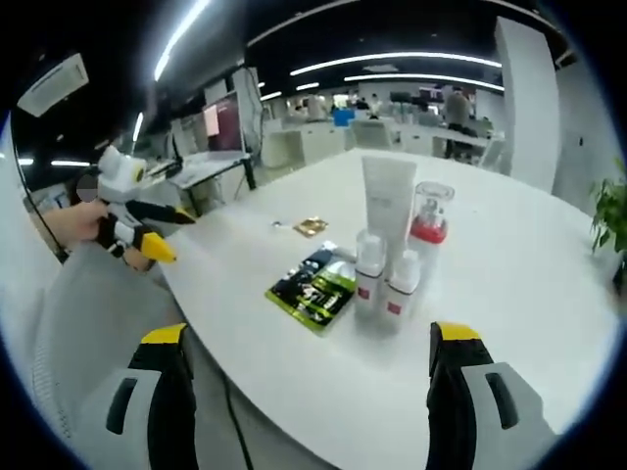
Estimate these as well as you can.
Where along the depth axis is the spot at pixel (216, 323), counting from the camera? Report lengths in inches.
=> 10.7 in
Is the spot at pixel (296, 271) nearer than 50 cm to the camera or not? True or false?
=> True
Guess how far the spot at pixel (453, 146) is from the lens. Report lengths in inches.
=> 90.4 in
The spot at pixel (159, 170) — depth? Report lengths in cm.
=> 116.2 cm
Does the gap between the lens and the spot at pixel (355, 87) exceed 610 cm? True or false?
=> False
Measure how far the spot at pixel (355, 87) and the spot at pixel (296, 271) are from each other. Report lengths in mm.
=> 5449 mm
